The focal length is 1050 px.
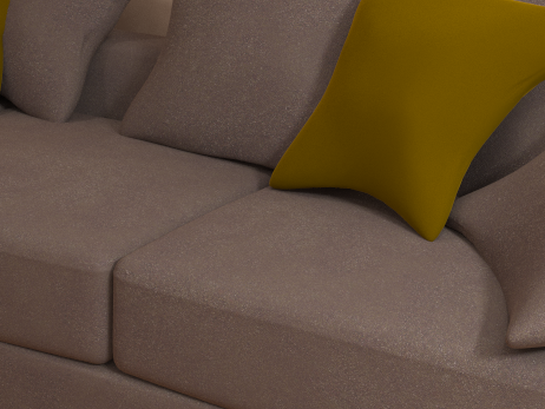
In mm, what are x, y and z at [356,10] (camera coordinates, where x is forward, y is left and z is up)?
(2478, -200, 462)

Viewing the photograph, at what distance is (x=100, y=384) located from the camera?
2088 millimetres

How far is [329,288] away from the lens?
1.89m

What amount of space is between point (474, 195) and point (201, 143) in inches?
32.5

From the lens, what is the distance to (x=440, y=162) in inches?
83.3

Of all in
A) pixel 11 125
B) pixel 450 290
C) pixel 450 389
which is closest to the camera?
pixel 450 389

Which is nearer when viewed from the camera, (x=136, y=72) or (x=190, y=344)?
(x=190, y=344)

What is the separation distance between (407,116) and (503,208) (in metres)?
0.28

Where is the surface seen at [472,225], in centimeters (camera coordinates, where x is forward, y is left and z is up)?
(206, -40, -4)

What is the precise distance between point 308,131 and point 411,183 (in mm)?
362

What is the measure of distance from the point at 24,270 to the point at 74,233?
0.12 meters

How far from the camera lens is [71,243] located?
2.06 metres

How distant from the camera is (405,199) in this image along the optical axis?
213 centimetres

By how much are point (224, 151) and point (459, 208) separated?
0.75m

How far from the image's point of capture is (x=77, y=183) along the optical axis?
2.36m

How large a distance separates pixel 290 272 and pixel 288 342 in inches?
6.0

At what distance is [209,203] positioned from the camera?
2367 millimetres

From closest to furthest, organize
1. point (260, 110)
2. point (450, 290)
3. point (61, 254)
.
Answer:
1. point (450, 290)
2. point (61, 254)
3. point (260, 110)

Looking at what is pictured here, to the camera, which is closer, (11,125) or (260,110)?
(260,110)

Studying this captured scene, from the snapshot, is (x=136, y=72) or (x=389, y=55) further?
(x=136, y=72)

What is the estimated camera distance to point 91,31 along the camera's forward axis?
9.94ft

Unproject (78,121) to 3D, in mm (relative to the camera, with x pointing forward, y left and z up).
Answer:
(3005, 551, 235)

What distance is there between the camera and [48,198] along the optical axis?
7.42 feet
